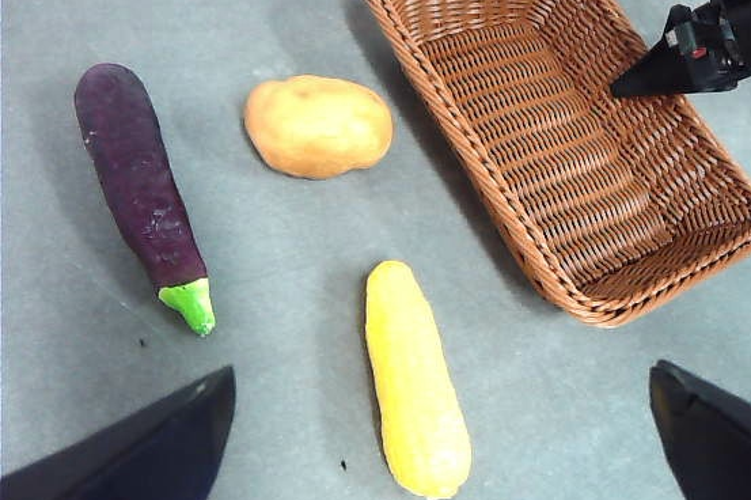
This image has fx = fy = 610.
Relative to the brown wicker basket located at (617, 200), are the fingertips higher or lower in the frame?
lower
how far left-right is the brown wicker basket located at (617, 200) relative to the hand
right by 13.3 centimetres
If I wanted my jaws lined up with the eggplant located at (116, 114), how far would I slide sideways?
left by 18.4 centimetres
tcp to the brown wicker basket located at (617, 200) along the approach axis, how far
34.7 centimetres
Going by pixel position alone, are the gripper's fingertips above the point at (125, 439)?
yes
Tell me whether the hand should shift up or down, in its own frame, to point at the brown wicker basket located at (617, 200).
down
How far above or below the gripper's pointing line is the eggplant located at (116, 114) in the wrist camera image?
up by 2.6 centimetres
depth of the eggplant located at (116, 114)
34.7 centimetres
